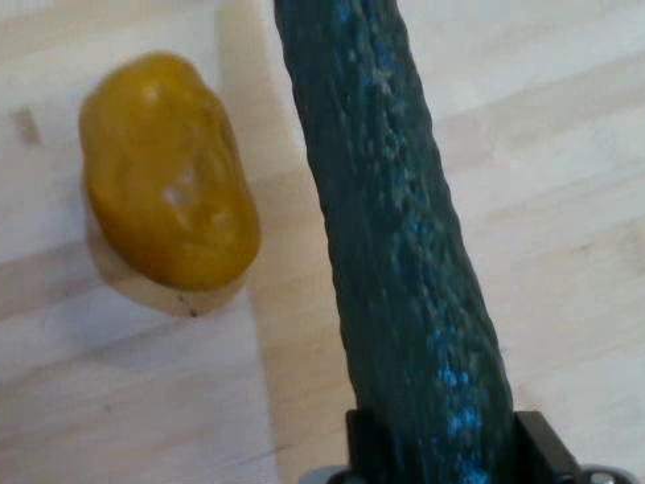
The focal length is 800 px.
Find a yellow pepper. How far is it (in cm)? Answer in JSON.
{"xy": [169, 173], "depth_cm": 28.2}
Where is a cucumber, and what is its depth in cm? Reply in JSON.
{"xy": [405, 265], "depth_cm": 16.9}
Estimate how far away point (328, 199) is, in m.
0.190
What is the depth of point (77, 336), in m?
0.315
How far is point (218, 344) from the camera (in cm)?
31.4
